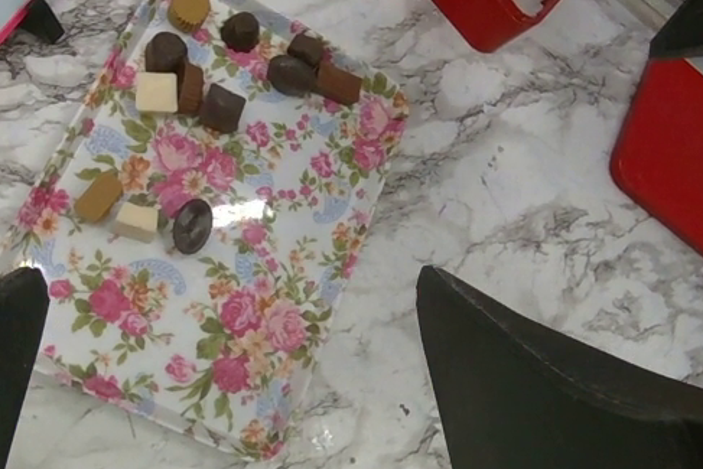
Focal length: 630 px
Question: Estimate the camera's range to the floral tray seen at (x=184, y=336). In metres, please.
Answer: 0.406 metres

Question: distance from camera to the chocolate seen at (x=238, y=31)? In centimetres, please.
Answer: 44.7 centimetres

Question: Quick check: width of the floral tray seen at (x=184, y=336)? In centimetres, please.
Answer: 21.2 centimetres

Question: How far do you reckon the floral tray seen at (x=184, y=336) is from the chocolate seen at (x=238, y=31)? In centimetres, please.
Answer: 21.6 centimetres

